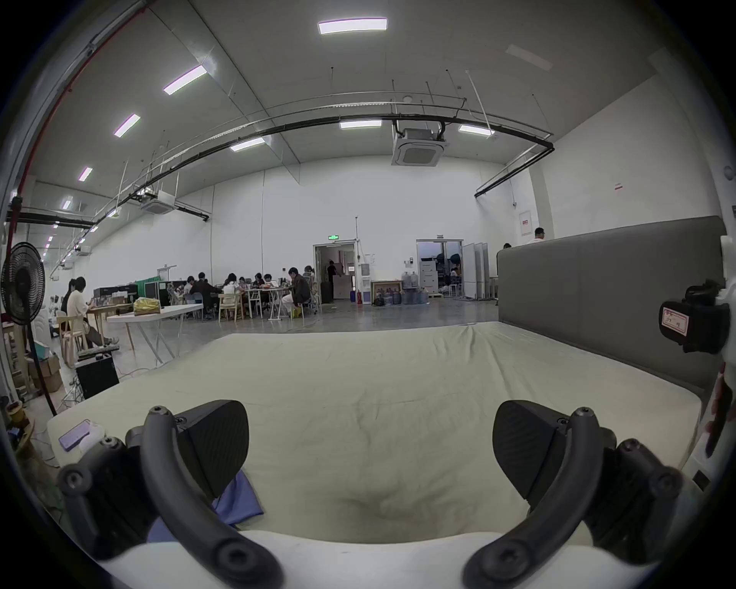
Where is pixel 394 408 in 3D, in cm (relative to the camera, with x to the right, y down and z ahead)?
(6.9, 29.8, 52.1)

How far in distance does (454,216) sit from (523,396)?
768.8cm

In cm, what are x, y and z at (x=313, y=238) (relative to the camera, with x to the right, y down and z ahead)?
(-184.8, -191.8, 704.7)

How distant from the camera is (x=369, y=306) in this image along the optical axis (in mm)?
6503

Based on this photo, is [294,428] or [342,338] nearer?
[294,428]

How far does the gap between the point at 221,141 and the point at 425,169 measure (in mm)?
6809

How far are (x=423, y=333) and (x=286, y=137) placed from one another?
6968 millimetres

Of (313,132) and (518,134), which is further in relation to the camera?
(313,132)

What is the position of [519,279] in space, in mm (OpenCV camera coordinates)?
(925, -95, 1132)

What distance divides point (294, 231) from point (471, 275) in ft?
19.839

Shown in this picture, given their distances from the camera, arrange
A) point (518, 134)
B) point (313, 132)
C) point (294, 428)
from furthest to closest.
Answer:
point (313, 132), point (518, 134), point (294, 428)

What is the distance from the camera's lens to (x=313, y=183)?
22.636ft

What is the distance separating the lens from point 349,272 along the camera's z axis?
7.643 metres

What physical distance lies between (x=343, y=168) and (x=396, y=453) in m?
8.126

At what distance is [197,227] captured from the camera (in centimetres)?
690.0

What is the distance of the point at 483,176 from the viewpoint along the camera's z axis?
685.1 centimetres

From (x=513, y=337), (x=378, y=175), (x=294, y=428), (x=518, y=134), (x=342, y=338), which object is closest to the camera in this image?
(x=294, y=428)

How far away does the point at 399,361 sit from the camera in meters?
0.851

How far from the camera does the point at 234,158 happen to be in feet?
18.199

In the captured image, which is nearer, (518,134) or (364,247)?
(518,134)

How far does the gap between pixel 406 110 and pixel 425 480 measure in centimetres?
639.1

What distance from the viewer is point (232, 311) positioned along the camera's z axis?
16.180ft

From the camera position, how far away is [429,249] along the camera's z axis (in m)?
7.416
